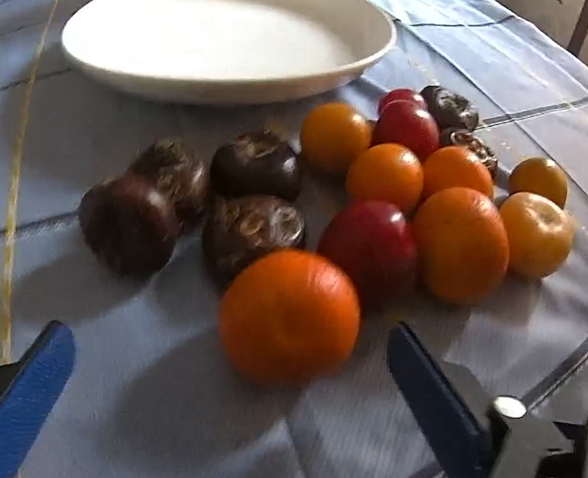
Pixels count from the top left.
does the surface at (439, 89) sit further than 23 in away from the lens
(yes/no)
No
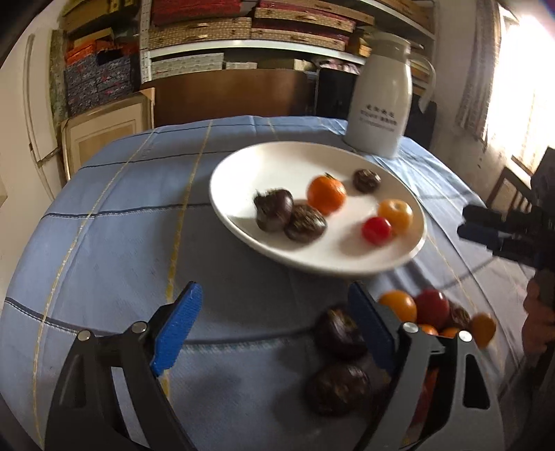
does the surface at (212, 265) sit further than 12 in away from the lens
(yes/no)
No
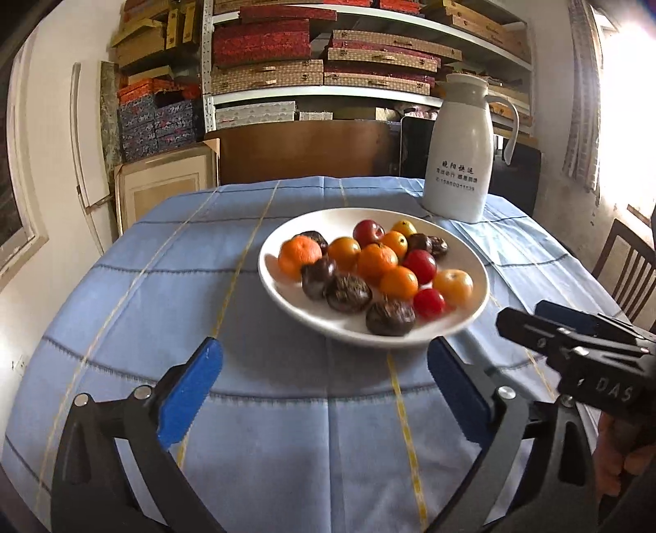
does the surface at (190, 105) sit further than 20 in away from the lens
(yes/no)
Yes
